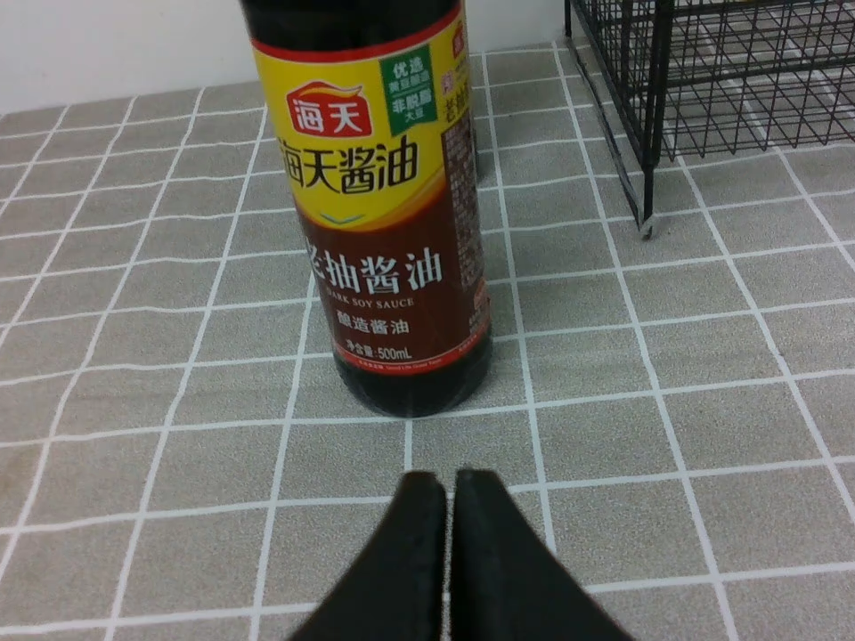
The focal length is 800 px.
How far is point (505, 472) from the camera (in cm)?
28.6
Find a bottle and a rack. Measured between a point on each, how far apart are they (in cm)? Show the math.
Bottle: at (361, 59), depth ≈ 21.1 cm
Rack: at (729, 77), depth ≈ 47.2 cm
Difference in the image plane ≈ 20.7 cm
Depth difference = 47.2 - 21.1 = 26.1 cm
Distance = √(difference in the image plane² + depth difference²) = √(20.7² + 26.1²) = 33.3 cm
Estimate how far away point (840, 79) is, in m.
0.453
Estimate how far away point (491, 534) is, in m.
0.094
